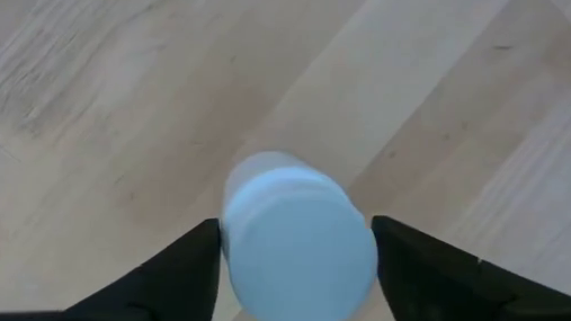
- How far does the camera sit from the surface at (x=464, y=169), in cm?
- Close to 17.0 centimetres.
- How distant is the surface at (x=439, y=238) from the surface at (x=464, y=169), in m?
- Best guess: 0.033 metres.
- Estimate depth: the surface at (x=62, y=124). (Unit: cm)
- Roughly 13.8 centimetres from the viewpoint.
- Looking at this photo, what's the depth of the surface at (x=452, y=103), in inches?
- It's about 6.5 inches away.
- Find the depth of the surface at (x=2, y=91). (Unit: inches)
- Depth: 5.2 inches.
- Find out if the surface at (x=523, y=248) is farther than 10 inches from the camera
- Nope.
